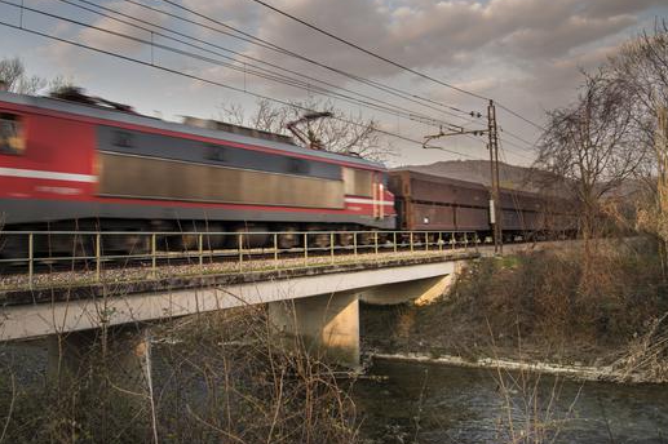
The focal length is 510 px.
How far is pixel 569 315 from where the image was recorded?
17.6m

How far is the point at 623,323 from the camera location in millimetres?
16475

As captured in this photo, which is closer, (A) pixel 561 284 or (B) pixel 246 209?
(B) pixel 246 209

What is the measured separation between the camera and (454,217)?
82.8 feet

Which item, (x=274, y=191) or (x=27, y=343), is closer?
(x=274, y=191)

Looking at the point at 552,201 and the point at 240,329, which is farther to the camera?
the point at 552,201

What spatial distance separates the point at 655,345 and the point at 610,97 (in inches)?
470

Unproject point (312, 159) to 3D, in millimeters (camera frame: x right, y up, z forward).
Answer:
(-703, 1961, 15838)

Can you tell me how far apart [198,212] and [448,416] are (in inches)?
290

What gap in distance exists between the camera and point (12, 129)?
8608 mm

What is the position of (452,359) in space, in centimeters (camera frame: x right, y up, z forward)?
(383, -446, 1723)

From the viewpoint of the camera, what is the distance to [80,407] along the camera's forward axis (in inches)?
183

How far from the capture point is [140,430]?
480 centimetres

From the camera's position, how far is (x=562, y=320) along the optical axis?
17.5 m

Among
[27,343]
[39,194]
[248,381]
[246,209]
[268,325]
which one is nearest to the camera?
[268,325]

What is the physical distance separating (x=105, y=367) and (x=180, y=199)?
303 inches

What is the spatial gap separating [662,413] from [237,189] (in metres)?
10.8

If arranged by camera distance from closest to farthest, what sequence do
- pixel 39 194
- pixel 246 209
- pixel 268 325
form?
1. pixel 268 325
2. pixel 39 194
3. pixel 246 209

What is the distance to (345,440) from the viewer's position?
4707 millimetres

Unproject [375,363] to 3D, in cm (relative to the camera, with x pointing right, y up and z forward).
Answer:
(137, -479, 1780)

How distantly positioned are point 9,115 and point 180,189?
3894 mm

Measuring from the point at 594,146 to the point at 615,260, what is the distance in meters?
5.77

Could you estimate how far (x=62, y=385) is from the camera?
487cm
